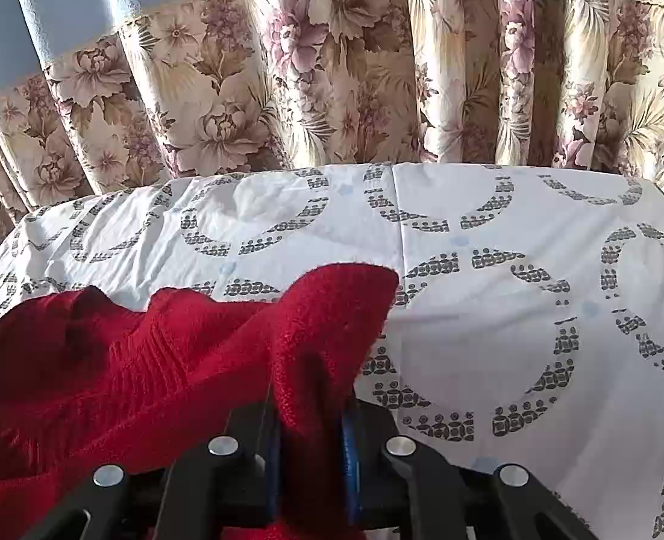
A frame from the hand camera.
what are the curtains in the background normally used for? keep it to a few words Covering a window
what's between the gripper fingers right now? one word Fabric
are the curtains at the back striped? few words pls No, they're floral.
What distance is the spot at x=260, y=372 from the camera at? About 6.5 inches from the camera.
